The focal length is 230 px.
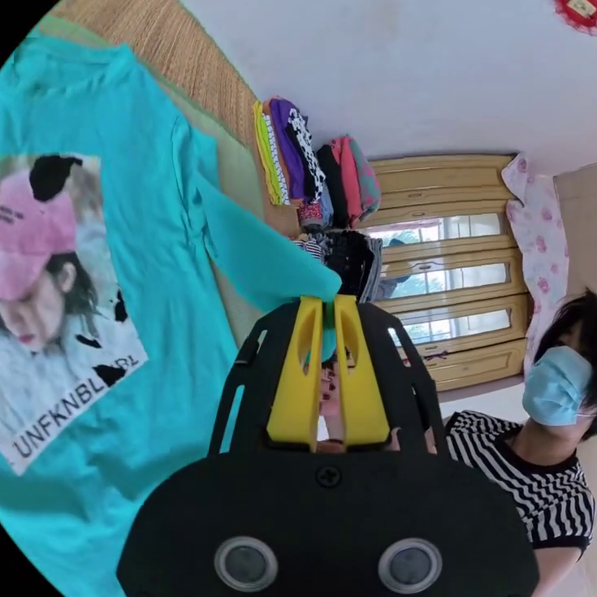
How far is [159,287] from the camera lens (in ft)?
0.90

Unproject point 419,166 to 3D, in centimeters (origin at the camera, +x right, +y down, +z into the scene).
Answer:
(81.3, -93.3, 129.9)

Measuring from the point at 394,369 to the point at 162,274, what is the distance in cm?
30.7

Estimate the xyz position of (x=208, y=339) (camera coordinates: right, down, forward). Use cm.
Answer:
(-14.9, 6.5, 36.0)

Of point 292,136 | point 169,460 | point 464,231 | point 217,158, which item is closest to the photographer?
point 169,460

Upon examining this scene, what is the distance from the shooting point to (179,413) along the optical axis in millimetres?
259

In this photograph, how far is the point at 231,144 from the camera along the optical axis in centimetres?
48.6

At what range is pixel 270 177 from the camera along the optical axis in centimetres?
71.9

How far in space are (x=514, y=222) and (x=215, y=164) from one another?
185.6 centimetres

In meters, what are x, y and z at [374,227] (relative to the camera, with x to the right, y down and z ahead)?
(0.522, -0.504, 1.492)

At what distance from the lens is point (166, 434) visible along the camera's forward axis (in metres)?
0.23

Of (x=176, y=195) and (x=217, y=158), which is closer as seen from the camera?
(x=176, y=195)

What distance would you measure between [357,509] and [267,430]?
0.04 metres

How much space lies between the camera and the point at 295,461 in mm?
50

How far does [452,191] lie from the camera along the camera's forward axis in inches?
49.78

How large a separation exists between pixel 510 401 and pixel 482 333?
0.76 meters

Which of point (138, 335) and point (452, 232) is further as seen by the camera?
point (452, 232)

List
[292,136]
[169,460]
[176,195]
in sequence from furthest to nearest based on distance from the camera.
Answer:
1. [292,136]
2. [176,195]
3. [169,460]

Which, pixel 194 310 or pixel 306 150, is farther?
pixel 306 150

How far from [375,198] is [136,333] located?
1.09 m

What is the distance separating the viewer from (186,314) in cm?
32.0

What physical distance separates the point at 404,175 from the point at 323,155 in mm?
715

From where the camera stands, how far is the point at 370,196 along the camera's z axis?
100.8 centimetres
